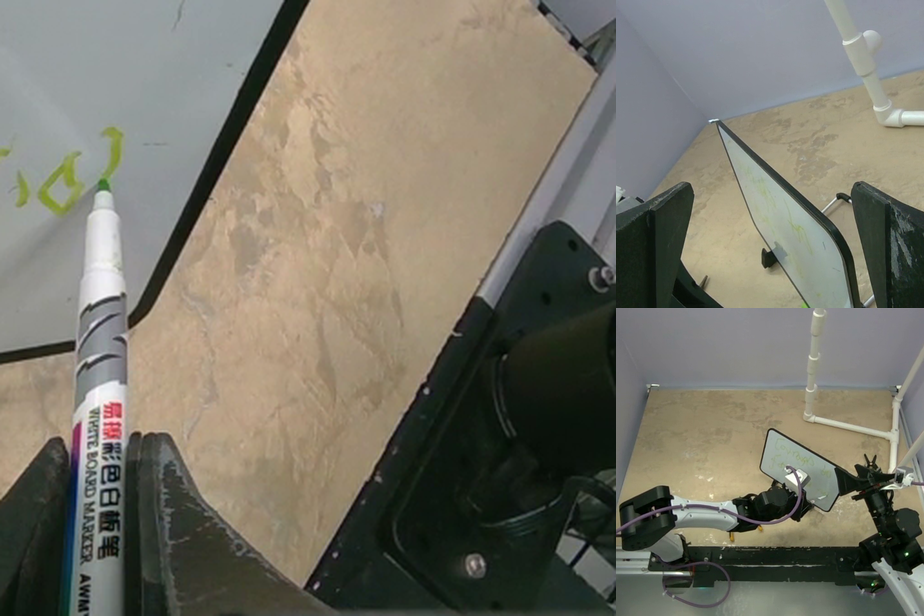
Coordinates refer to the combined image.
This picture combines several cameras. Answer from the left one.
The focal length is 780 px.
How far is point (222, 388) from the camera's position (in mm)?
289

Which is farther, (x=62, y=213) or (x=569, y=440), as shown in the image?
(x=569, y=440)

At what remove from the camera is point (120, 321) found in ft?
0.482

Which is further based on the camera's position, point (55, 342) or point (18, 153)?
point (55, 342)

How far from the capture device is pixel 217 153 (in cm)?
18.6

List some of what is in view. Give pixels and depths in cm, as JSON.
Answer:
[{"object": "marker", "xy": [100, 331], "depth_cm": 14.5}]

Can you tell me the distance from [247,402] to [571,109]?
0.287 meters

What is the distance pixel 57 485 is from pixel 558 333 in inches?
10.44

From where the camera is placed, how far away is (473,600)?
0.312m

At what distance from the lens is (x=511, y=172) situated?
42.7cm

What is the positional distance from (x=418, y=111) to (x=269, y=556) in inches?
9.11

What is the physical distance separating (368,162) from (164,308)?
0.134m

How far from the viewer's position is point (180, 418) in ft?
0.903

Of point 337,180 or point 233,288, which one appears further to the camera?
point 337,180

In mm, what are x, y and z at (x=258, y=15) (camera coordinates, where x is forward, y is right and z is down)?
(155, -10, -58)

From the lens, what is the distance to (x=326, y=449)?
0.307m

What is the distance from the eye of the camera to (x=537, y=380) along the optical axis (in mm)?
333

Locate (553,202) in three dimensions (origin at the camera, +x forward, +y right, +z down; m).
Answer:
(0.430, 0.122, -0.054)
